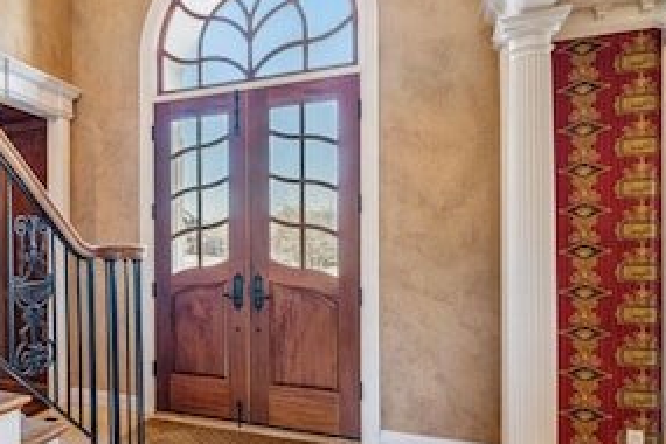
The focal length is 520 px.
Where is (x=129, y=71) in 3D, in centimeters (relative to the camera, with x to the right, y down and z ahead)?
(-151, -111, 364)

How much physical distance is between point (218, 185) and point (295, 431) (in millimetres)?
1697

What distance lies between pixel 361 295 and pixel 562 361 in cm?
107

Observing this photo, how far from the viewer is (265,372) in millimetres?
3447

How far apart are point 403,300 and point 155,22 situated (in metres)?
2.54

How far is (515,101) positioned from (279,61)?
1.53 metres

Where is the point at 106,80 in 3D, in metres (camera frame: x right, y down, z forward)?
(-1.70, -1.06, 3.65)

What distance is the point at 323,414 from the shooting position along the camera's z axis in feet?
11.1

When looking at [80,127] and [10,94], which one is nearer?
[10,94]

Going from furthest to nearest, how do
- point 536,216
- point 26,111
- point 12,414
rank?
point 26,111, point 536,216, point 12,414

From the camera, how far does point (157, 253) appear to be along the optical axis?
11.7 feet

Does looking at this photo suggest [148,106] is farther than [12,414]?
Yes

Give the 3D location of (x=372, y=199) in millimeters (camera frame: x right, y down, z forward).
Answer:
(170, -125, 3405)

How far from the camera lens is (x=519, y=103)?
2736 mm

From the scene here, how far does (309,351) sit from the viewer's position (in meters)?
3.43

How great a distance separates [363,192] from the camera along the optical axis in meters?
3.42

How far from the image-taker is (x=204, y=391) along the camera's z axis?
3494 millimetres

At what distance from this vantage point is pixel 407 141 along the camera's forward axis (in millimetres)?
3419

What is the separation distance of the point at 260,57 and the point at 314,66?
0.38m

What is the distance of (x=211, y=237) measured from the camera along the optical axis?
3.53m

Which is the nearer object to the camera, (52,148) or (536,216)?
(536,216)

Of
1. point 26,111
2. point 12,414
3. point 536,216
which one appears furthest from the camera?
point 26,111

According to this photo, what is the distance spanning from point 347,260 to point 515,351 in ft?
3.57
